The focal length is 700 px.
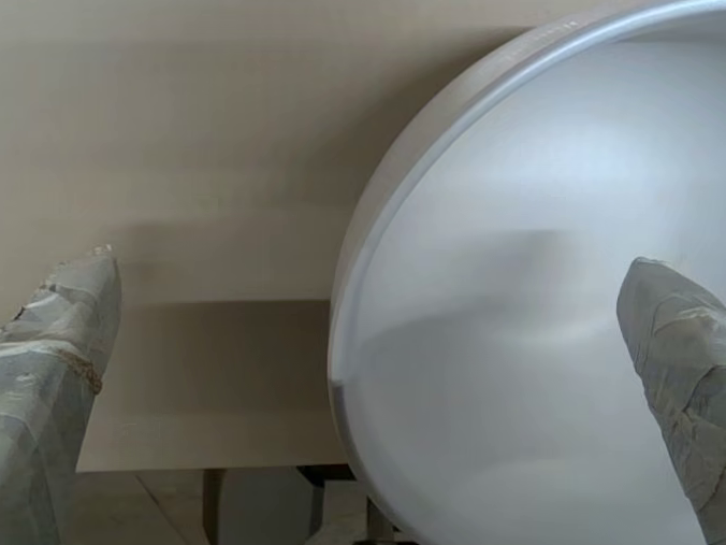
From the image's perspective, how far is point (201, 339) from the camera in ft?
0.636

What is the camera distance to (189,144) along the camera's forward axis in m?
0.170

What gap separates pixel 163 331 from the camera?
19.1 centimetres

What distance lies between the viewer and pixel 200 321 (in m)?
0.191

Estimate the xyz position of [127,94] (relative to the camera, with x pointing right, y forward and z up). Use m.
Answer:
(-0.055, 0.163, 0.042)

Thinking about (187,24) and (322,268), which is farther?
(322,268)

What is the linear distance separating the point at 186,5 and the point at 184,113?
0.078ft

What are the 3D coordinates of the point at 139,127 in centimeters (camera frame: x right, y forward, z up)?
(-5.4, 16.7, 3.5)

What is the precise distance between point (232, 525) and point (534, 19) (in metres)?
1.044

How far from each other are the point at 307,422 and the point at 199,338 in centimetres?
4.3

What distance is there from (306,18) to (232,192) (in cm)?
4.5

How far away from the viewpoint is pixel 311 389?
20.5 centimetres

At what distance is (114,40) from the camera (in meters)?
0.158

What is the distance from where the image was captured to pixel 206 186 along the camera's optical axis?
0.175 meters

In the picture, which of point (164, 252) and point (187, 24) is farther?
point (164, 252)

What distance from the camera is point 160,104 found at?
165mm

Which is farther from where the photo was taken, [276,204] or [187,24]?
[276,204]

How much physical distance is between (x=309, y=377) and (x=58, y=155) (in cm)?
9.1

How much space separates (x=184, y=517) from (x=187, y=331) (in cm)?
132.1

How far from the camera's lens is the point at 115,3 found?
155mm

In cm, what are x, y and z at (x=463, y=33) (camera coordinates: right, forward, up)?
(2.3, 16.9, 5.5)
